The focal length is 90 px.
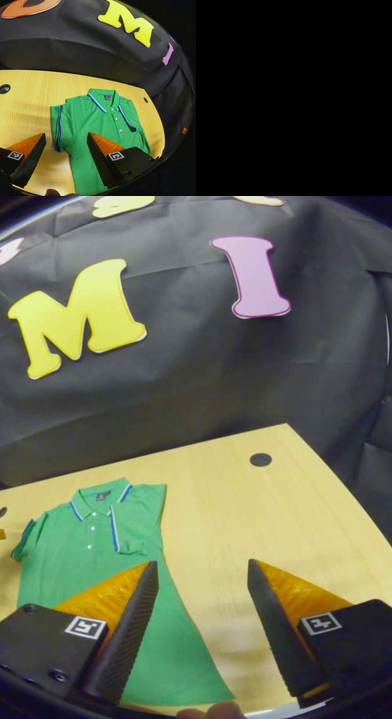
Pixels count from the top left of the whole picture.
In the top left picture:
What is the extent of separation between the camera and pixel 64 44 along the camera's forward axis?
11.23 inches

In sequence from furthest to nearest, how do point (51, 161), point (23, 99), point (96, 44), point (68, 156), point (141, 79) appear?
point (141, 79), point (96, 44), point (23, 99), point (68, 156), point (51, 161)

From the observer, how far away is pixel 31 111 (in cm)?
20.5

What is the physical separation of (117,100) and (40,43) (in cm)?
42.5

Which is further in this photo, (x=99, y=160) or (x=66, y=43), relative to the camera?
(x=66, y=43)

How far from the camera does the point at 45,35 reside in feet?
0.703

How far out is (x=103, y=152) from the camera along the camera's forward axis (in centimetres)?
8.5

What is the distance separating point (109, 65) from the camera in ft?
1.490

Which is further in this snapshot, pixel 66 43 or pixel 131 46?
pixel 131 46

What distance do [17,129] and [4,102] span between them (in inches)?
5.02

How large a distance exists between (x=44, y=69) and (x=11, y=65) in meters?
0.179

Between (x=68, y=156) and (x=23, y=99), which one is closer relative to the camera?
(x=68, y=156)

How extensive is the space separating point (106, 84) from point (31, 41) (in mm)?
431

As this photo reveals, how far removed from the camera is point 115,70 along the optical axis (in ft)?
1.628

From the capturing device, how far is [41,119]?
0.209 m

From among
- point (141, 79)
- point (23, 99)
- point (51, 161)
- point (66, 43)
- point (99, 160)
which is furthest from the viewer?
point (141, 79)

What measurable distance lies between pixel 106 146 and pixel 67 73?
1.312 feet

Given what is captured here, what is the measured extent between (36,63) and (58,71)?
12.3 cm

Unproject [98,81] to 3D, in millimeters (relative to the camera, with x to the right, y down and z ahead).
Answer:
(5, -96, 449)

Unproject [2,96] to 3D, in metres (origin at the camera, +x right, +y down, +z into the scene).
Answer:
(-0.339, -0.011, 0.169)

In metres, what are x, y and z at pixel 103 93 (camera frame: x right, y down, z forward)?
(0.024, -0.023, 0.382)

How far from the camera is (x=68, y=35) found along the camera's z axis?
25.5 cm

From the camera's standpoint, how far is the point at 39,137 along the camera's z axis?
0.098 metres
